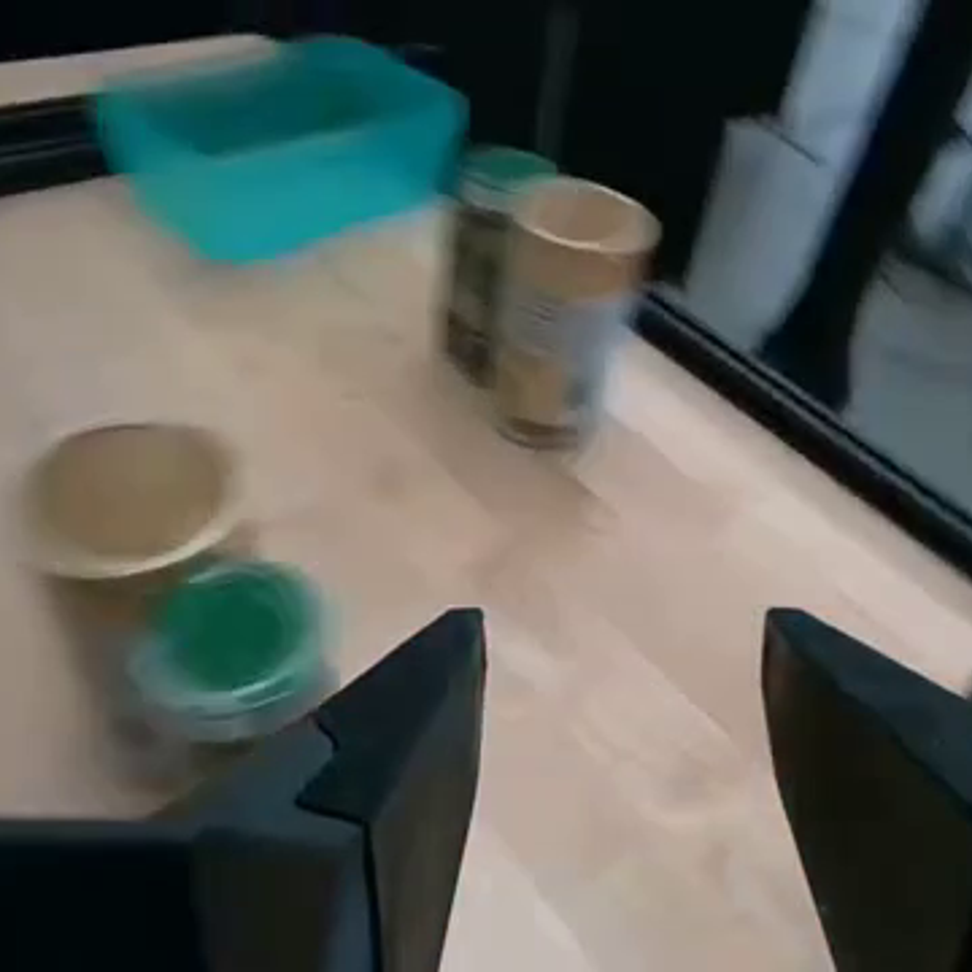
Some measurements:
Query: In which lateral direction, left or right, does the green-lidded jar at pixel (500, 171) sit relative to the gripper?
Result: Left
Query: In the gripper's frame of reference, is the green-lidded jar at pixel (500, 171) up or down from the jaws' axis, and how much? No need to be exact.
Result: 0.05 metres up
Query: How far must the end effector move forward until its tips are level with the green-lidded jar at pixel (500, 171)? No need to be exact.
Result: 0.33 metres
